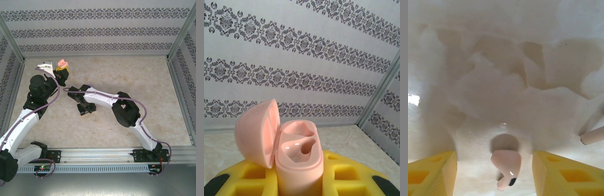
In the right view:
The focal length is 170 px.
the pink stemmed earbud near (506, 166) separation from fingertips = 0.3 in
